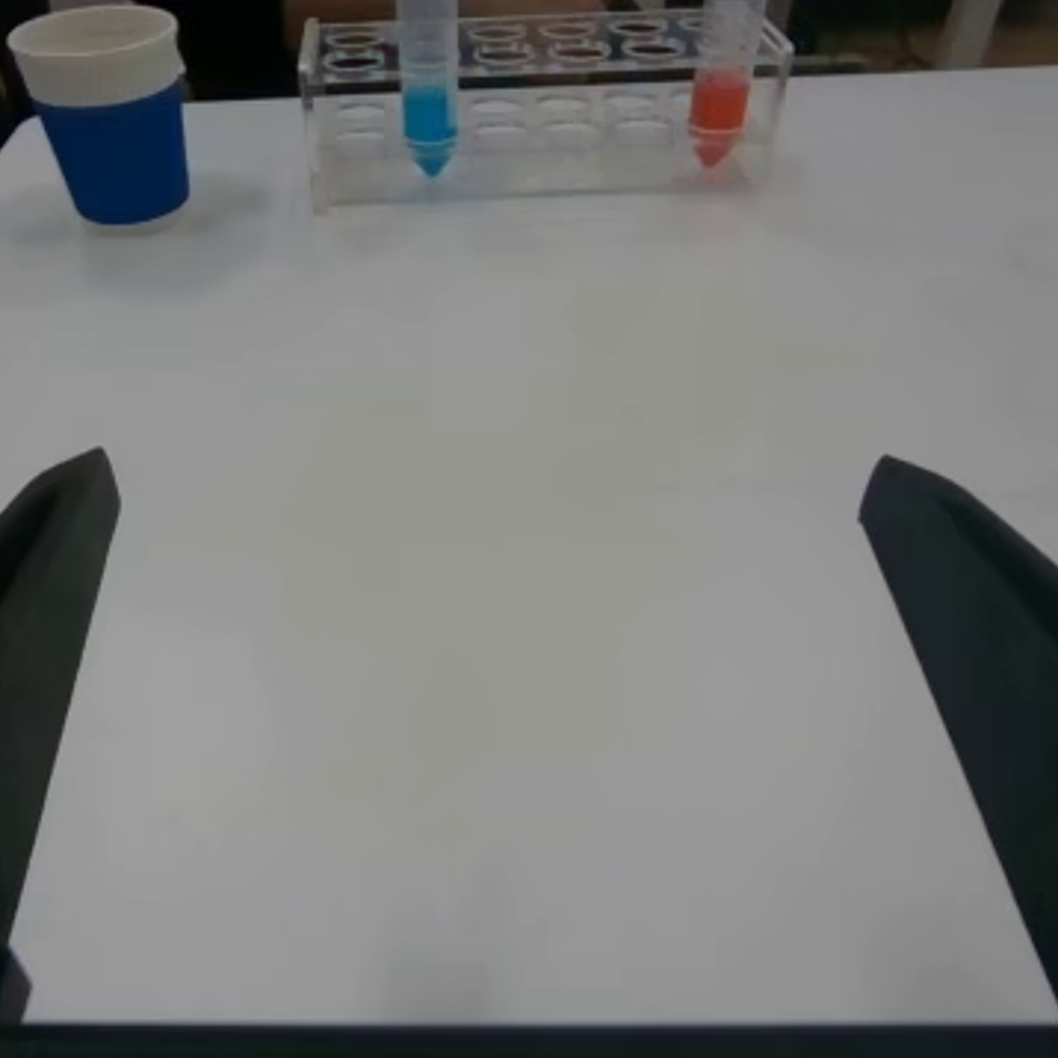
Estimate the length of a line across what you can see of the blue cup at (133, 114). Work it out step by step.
True size: about 6.4 cm
Endpoints: (45, 127), (183, 108)
Size in the image = sqrt((183 - 45)^2 + (127 - 108)^2) = 139 px
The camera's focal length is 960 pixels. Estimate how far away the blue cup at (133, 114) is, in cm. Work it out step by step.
Depth = focal length * true size / size in the image = 960 * 6.4 / 139 = 44.2 cm
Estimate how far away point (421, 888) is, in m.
0.228
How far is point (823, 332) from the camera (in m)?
0.399
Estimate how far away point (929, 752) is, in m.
0.251
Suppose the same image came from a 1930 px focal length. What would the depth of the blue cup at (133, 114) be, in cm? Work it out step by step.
Depth = focal length * true size / size in the image = 1930 * 6.4 / 139 = 88.9 cm
